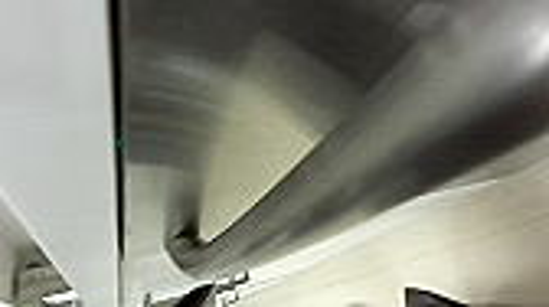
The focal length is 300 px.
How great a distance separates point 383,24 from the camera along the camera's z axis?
103 millimetres

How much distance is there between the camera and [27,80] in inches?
3.22

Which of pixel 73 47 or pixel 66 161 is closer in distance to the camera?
pixel 73 47

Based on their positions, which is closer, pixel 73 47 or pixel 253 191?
pixel 73 47

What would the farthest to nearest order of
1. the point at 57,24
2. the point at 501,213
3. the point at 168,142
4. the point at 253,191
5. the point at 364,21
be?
the point at 501,213 > the point at 253,191 > the point at 168,142 > the point at 364,21 > the point at 57,24

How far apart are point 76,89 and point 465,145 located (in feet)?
0.39

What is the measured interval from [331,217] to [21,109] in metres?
0.11

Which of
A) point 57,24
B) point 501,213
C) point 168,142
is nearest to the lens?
point 57,24

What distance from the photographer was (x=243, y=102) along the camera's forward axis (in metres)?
0.12

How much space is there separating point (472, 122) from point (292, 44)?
0.06 metres

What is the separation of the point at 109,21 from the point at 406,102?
0.09m

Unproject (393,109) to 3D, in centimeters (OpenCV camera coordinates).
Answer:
(3.5, -1.3, 8.7)

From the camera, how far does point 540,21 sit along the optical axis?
0.221 feet

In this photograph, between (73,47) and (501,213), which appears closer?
(73,47)

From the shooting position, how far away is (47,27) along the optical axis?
7.3cm

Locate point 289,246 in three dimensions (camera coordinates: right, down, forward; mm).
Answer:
(7, 45, 143)

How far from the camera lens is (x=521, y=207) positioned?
2.259ft

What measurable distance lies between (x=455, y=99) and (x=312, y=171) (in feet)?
0.17

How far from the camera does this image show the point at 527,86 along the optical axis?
2.79 inches

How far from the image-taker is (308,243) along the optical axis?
141 millimetres

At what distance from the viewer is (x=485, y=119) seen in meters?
0.08

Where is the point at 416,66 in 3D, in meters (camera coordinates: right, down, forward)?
(0.040, -0.025, 0.083)

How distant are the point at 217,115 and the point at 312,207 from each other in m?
0.06
